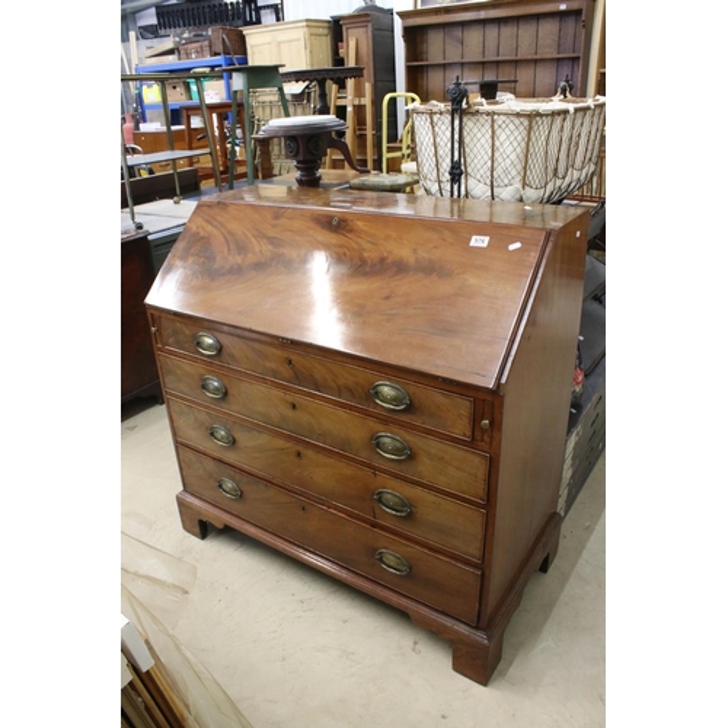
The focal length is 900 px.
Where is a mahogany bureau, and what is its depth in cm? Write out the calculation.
Position in the image: (377, 390)
Edge pixels: (224, 194), (526, 583)
Span in pixels = √((526 - 224)² + (583 - 194)²) = 492 px
Actual span ≈ 119.7 cm
Depth = focal length · actual span / span in pixels = 900 · 119.7 / 492 = 219.0 cm
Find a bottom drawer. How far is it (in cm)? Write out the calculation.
Position in the image: (335, 537)
Edge pixels: (181, 465), (475, 602)
Span in pixels = √((475 - 181)² + (602 - 465)²) = 324 px
Actual span ≈ 85.3 cm
Depth = focal length · actual span / span in pixels = 900 · 85.3 / 324 = 236.9 cm
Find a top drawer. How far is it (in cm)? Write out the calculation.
Position in the image: (323, 376)
Edge pixels: (157, 326), (487, 414)
Span in pixels = √((487 - 157)² + (414 - 326)²) = 342 px
Actual span ≈ 81.0 cm
Depth = focal length · actual span / span in pixels = 900 · 81.0 / 342 = 213.2 cm
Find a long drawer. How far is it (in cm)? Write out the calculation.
Position in the image: (334, 428)
Edge pixels: (159, 361), (485, 481)
Span in pixels = √((485 - 159)² + (481 - 361)²) = 347 px
Actual span ≈ 84.5 cm
Depth = focal length · actual span / span in pixels = 900 · 84.5 / 347 = 219.2 cm
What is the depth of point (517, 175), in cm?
244.7
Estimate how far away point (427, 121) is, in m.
2.49
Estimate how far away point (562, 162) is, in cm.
249.9
